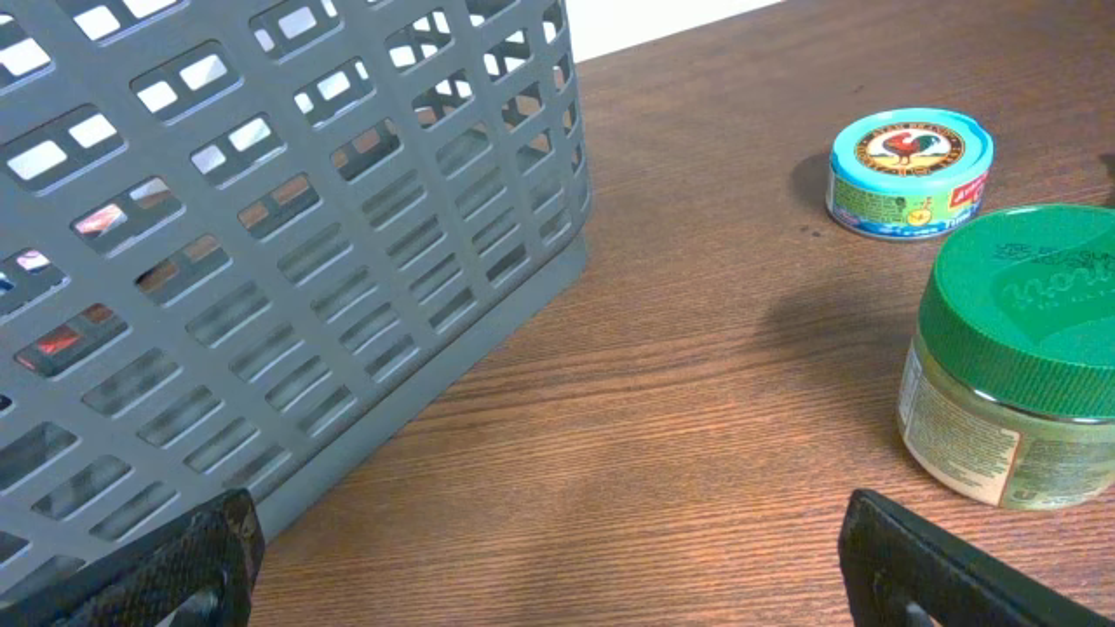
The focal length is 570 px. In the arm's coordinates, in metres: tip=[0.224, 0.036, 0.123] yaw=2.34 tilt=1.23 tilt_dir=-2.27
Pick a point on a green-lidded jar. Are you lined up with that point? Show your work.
Green-lidded jar: at (1007, 382)
Going straight down, the gripper lands: below the image
Error right in the image ≈ 0.112 m
Error up in the image ≈ 0.056 m
Image right, in the arm's axes = (cos(yaw), sin(yaw)) = (cos(2.34), sin(2.34)) = (-0.696, 0.718)
Image up, in the arm's axes = (-sin(yaw), cos(yaw)) = (-0.718, -0.696)
Move = error right × image right + error up × image up = 0.112 × (-0.696, 0.718) + 0.056 × (-0.718, -0.696) = (-0.118, 0.041) m
Target = tip + move = (0.224, 0.036) + (-0.118, 0.041) = (0.106, 0.077) m
Distance to move = √((-0.118)² + 0.041²) = 0.125 m
Lined up (within 0.02 m)? 0.125 ≥ 0.02, so no
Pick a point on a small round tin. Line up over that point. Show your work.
Small round tin: at (912, 154)
Going straight down, the gripper lands: below the image
Error right in the image ≈ 0.161 m
Error up in the image ≈ 0.221 m
Image right, in the arm's axes = (cos(yaw), sin(yaw)) = (cos(2.34), sin(2.34)) = (-0.696, 0.718)
Image up, in the arm's axes = (-sin(yaw), cos(yaw)) = (-0.718, -0.696)
Move = error right × image right + error up × image up = 0.161 × (-0.696, 0.718) + 0.221 × (-0.718, -0.696) = (-0.271, -0.038) m
Target = tip + move = (0.224, 0.036) + (-0.271, -0.038) = (-0.047, -0.002) m
Distance to move = √((-0.271)² + (-0.038)²) = 0.274 m
Lined up before moving (within 0.02 m)? 0.274 ≥ 0.02, so no
